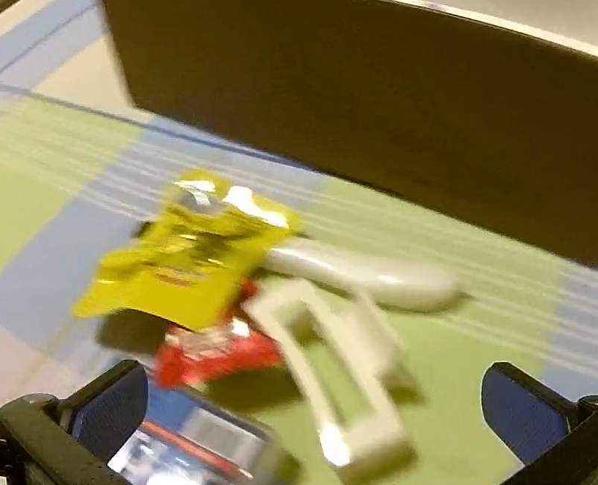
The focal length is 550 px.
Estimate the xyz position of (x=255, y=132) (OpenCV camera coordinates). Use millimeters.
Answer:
(-28, -69, 344)

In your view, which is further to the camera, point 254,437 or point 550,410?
point 254,437

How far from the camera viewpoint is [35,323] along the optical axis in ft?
0.906

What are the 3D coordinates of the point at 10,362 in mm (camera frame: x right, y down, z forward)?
(-152, 64, 260)

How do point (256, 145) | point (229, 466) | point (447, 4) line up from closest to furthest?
point (229, 466), point (256, 145), point (447, 4)

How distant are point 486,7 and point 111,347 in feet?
1.333

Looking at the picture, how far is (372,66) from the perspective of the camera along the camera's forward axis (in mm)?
258

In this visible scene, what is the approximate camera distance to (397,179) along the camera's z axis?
304 millimetres

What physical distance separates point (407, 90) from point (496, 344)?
0.129 meters

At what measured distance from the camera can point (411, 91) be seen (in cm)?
25.6

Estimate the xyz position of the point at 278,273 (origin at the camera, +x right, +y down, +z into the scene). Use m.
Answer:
(-0.010, 0.016, 0.284)

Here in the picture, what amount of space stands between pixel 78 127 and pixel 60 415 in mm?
351

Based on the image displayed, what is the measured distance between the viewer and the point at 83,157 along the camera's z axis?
37.0cm

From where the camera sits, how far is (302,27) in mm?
263

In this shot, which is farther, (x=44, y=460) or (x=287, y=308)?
(x=287, y=308)

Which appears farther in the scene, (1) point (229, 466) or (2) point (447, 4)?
(2) point (447, 4)

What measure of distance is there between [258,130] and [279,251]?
0.098m

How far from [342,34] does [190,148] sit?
0.150 metres

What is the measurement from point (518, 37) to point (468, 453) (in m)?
0.175

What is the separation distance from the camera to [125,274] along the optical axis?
0.861 ft

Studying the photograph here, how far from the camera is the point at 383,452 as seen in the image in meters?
0.204

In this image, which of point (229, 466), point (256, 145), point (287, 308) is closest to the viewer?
point (229, 466)

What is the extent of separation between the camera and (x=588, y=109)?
208mm
